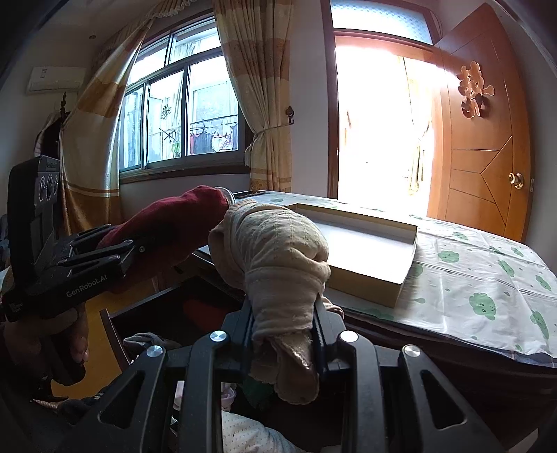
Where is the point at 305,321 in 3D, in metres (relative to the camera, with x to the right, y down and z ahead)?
(0.008, 0.028, 0.070)

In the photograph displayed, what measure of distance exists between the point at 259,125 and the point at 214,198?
121.2cm

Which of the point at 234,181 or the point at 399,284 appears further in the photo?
the point at 234,181

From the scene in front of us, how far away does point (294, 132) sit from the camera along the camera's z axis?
1.190m

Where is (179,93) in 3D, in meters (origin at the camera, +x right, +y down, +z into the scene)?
(-0.921, -1.328, 1.465)

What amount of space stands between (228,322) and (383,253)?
0.277m

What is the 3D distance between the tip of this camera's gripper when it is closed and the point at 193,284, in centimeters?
26.3

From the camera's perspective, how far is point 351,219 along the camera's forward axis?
419 millimetres

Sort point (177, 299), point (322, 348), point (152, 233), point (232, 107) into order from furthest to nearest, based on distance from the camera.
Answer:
point (232, 107)
point (177, 299)
point (152, 233)
point (322, 348)

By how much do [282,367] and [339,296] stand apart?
0.146 metres

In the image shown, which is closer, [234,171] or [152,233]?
[152,233]

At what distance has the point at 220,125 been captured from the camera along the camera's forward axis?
1477 mm

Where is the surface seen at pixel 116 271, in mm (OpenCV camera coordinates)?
(-92, 18, 94)

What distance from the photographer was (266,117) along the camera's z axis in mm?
1132

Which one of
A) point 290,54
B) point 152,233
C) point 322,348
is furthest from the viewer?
point 290,54

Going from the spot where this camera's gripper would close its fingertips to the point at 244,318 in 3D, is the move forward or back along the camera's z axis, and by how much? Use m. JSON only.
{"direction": "back", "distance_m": 0.054}

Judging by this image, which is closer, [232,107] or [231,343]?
[231,343]

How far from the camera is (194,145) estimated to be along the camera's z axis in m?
1.598

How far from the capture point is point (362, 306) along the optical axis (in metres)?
0.180

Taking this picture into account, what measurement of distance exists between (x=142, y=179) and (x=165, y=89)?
0.928 meters

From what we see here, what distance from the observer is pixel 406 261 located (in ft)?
0.866

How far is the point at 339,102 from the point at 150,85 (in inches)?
75.61

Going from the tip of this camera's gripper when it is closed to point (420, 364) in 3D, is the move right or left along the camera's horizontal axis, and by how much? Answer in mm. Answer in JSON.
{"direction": "right", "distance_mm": 40}

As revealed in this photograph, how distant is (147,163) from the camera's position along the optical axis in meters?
1.740

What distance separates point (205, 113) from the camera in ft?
4.867

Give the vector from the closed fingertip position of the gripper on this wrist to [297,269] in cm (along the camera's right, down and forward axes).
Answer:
(0.5, -2.6, -5.3)

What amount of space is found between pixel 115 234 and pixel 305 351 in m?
0.140
